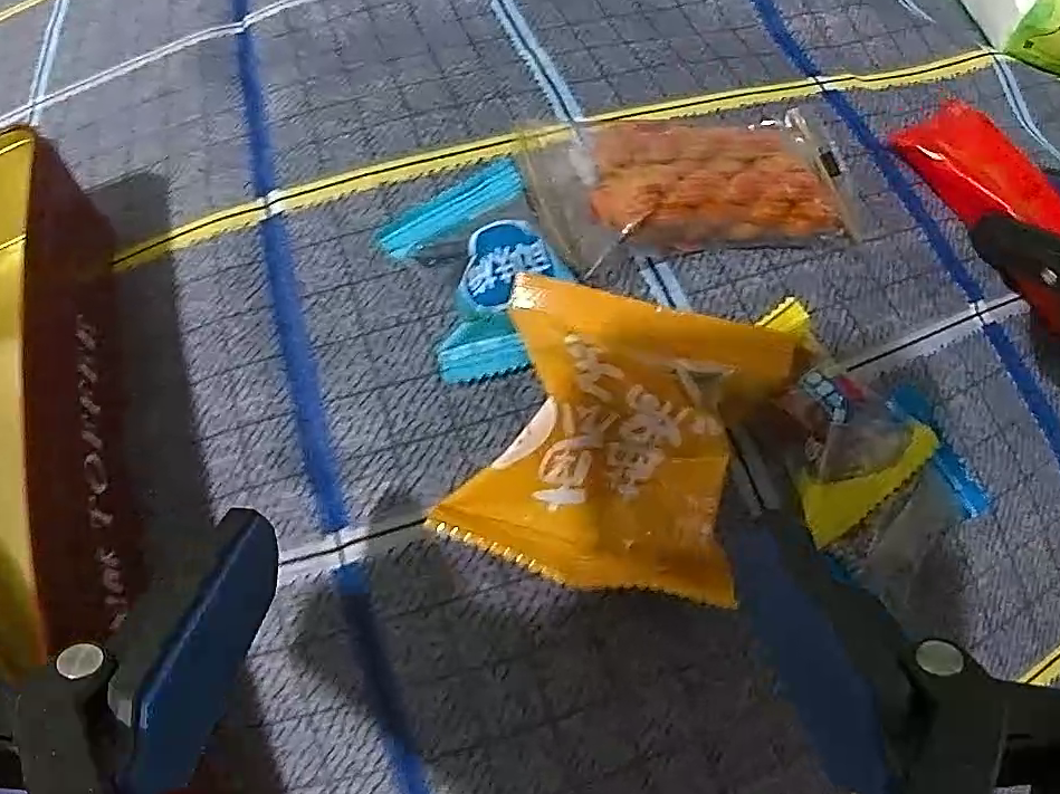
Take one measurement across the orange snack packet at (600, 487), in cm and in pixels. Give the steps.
True size ~ 6.5 cm
Endpoints: (574, 586), (649, 304)
Apparent size = sqrt((649 - 574)**2 + (586 - 304)**2) = 292 px
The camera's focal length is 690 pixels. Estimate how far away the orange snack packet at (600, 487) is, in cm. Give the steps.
Distance = focal length * true size / apparent size = 690 * 6.5 / 292 = 15.4 cm
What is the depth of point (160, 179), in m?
0.21
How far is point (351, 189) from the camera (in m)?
0.21
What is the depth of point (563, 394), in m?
0.14
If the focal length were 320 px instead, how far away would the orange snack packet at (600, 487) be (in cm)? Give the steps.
Distance = focal length * true size / apparent size = 320 * 6.5 / 292 = 7.1 cm
